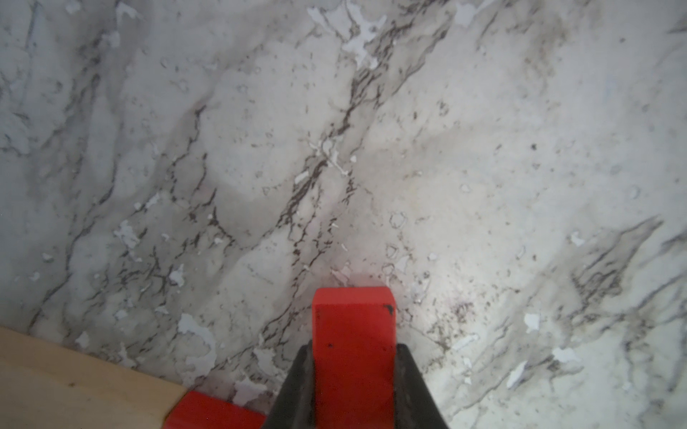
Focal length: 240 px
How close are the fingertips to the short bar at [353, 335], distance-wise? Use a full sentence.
From the fingertips, the distance to the short bar at [353, 335] comes to 2.0 centimeters.
